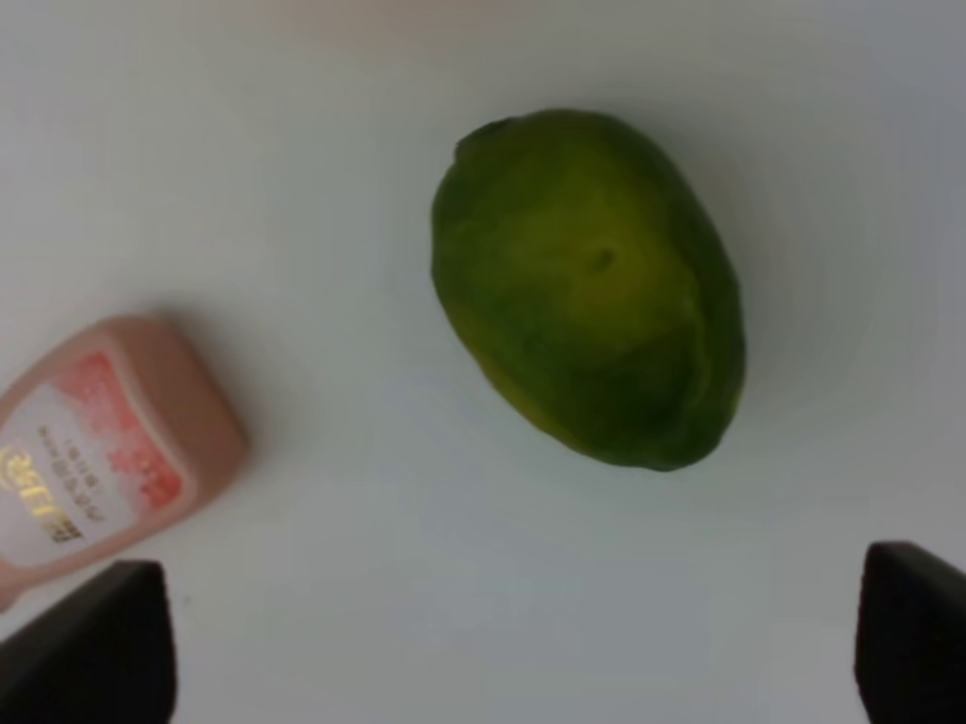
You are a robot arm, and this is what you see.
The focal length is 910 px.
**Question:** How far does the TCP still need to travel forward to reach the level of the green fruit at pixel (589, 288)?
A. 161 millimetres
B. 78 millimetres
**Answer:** B. 78 millimetres

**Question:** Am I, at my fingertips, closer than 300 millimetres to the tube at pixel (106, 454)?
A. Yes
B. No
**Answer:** A. Yes

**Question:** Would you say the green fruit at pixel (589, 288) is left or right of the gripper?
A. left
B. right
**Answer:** B. right

